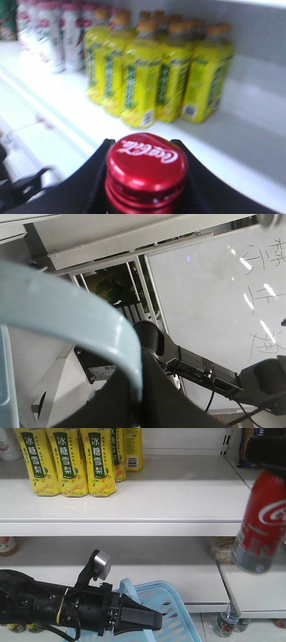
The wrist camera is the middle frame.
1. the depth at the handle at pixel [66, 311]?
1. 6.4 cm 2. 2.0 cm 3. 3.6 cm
1
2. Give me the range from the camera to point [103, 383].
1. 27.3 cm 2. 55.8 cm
2
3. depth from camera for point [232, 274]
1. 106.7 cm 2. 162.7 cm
1
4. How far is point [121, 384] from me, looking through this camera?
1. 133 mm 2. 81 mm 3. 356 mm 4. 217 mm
2
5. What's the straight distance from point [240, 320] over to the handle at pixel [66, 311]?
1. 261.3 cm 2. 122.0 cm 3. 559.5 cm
2
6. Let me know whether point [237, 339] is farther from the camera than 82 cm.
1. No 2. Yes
2
